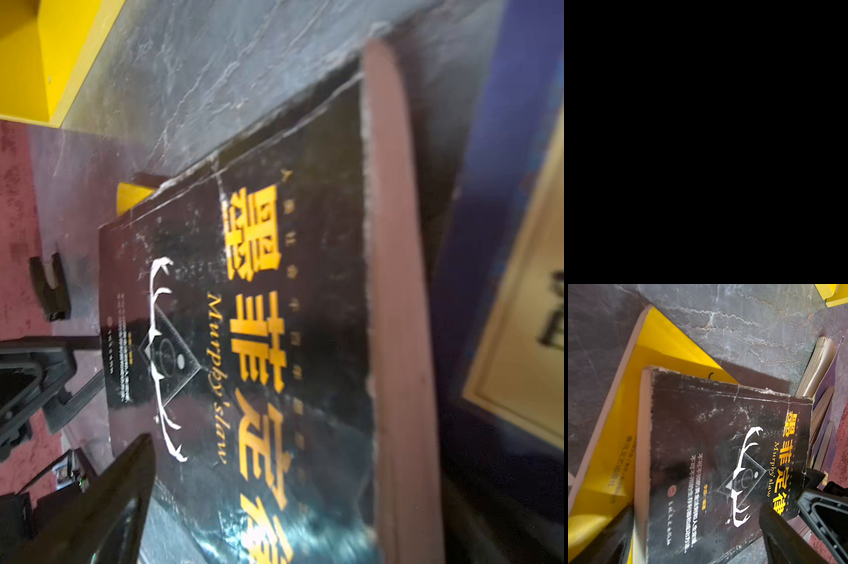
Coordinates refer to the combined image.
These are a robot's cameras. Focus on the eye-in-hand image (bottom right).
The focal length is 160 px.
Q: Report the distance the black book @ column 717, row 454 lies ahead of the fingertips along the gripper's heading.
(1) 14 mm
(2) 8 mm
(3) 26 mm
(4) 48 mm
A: (3)
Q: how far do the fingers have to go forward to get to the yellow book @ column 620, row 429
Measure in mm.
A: 10 mm
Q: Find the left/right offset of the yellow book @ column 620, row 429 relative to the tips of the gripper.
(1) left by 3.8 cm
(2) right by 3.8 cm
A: (1)
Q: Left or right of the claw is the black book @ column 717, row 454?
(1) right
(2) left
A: (1)
